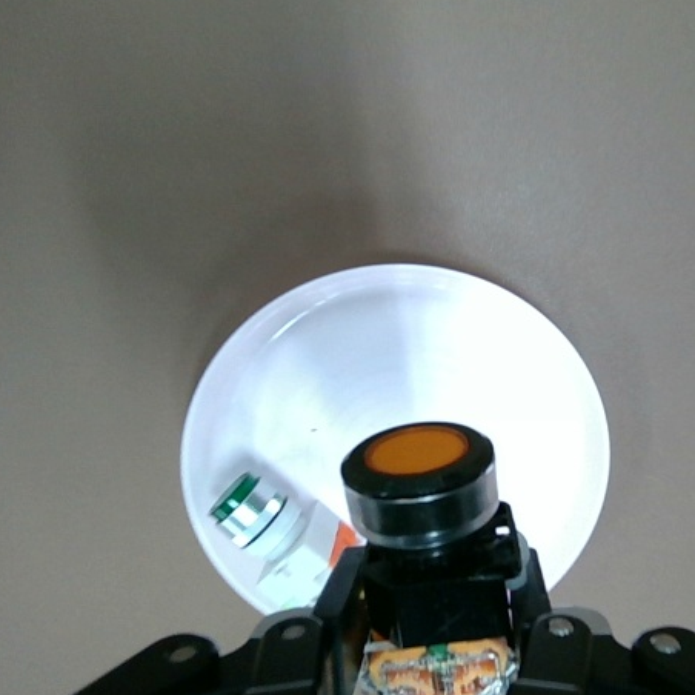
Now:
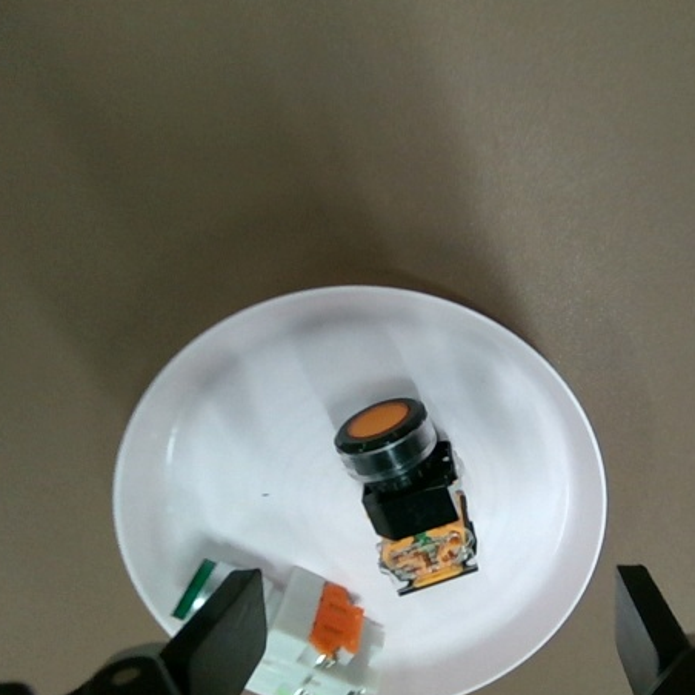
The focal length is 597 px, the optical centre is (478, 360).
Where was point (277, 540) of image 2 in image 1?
[309, 473]
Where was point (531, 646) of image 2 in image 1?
hidden
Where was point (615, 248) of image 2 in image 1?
[654, 296]
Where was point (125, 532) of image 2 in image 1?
[189, 433]
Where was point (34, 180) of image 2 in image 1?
[206, 114]
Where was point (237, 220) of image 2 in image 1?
[364, 193]
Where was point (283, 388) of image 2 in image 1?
[359, 341]
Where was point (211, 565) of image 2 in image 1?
[253, 481]
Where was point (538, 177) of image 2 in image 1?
[612, 225]
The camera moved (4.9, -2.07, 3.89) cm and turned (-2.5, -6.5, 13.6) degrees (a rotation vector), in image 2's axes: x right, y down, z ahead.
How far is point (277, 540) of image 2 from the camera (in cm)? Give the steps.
Same point in image 1: (309, 473)
Lens distortion: small
Without the rotation = (309, 473) rotated by (2.5, 6.5, -13.6) degrees = (408, 472)
Shift in x = 408 - 277 = 131 px
Pixels from centre = 408 - 478 = -70 px
Depth = (focal length * move right - pixels from centre * move ahead) / shift = (597 * 4.9 - (-70) * 3.89) / 131 = (2925.3 - (-272.3)) / 131 = 3197.6 / 131 = 24.4 cm
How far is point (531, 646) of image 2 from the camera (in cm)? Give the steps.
Same point in image 1: hidden, so can't triangulate
Depth ~ 25.0 cm
